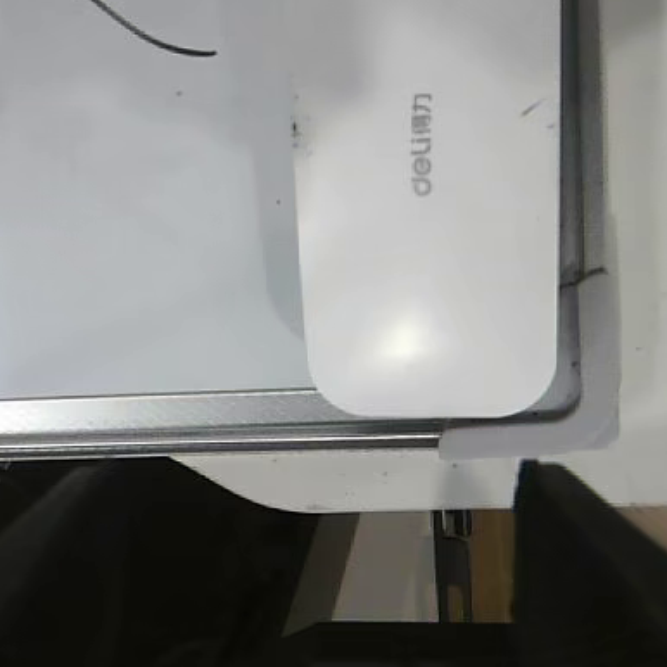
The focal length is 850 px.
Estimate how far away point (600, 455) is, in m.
0.242
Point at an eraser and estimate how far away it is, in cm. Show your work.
Pixel: (431, 220)
Opposite edges: (296, 189), (559, 189)
Size in pixels = 559 − 296 = 263 px
True size ≈ 6.1 cm
Distance from the camera = focal length × true size / size in pixels = 850 × 6.1 / 263 = 19.7 cm
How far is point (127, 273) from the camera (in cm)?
24.8
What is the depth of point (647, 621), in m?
0.080
